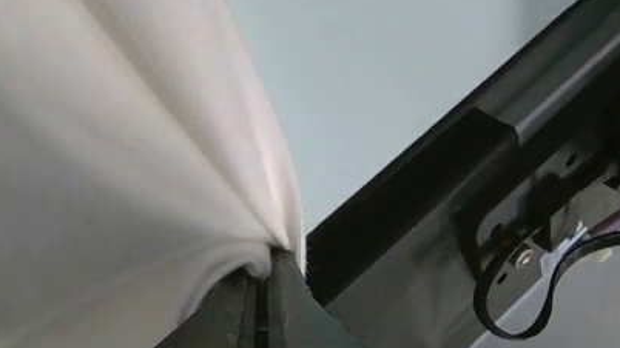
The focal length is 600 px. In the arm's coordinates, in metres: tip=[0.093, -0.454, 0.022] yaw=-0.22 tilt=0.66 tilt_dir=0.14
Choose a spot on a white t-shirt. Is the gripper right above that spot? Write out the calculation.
White t-shirt: pixel (3, 96)
Where the gripper would land: (242, 245)
Offset right in the picture ≈ -0.045 m
Offset up in the picture ≈ 0.058 m
Picture right, in the arm's axes = (cos(yaw), sin(yaw)) = (cos(-0.22), sin(-0.22)) = (0.976, -0.218)
Picture up, in the arm's axes = (-sin(yaw), cos(yaw)) = (0.218, 0.976)
Move = offset right × picture right + offset up × picture up = -0.045 × (0.976, -0.218) + 0.058 × (0.218, 0.976) = (-0.031, 0.066) m
Goal = tip + move = (0.093, -0.454) + (-0.031, 0.066) = (0.062, -0.388) m
Length of the move = √((-0.031)² + 0.066²) = 0.073 m
Lined up (within 0.02 m)? 0.073 ≥ 0.02, so no
